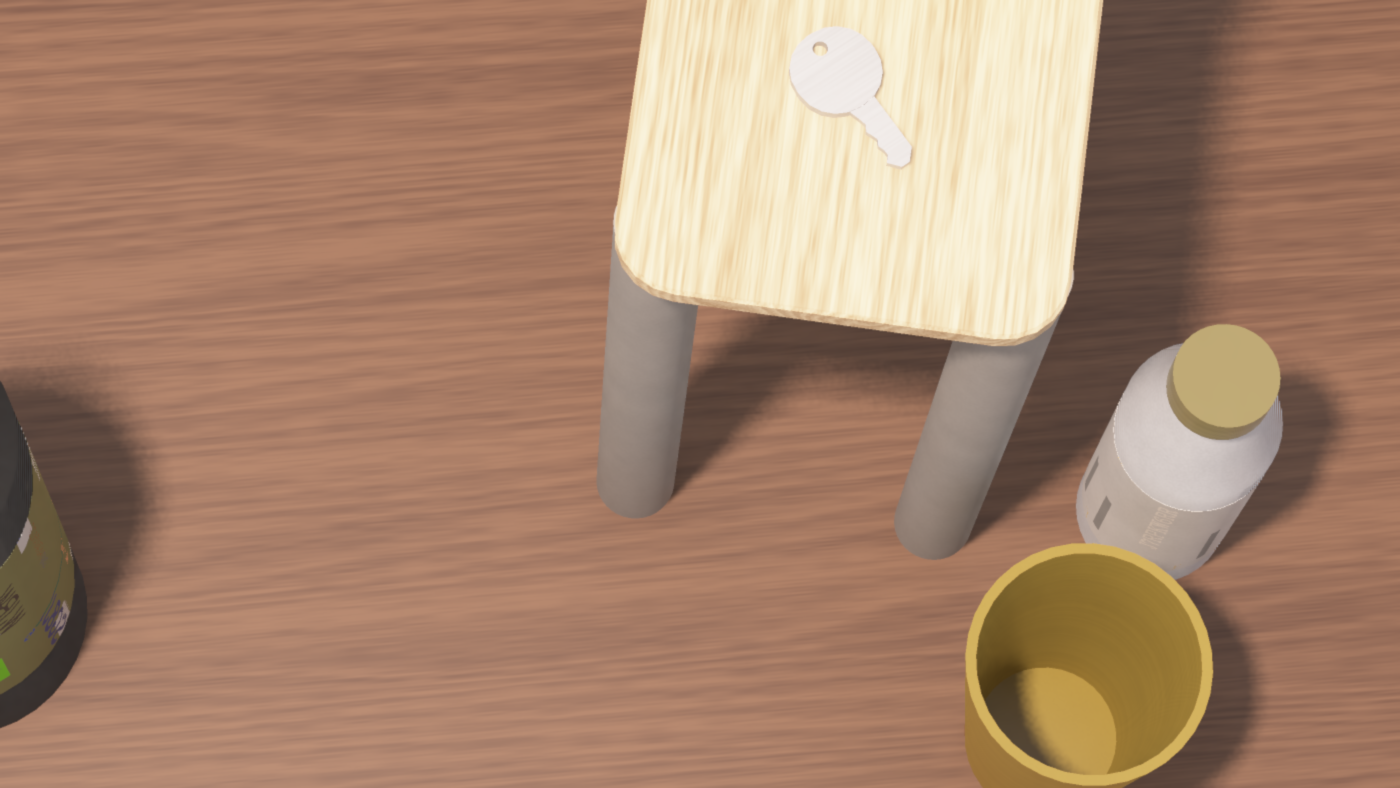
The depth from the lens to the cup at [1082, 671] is 1.28 m.
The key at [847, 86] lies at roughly 1.07 m from the camera.
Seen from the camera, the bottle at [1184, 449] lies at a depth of 1.18 m.
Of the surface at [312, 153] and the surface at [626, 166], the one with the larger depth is the surface at [312, 153].
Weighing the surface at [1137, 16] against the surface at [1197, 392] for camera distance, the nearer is the surface at [1197, 392].
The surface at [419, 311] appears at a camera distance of 1.31 m.
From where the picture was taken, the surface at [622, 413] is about 1.19 m away.
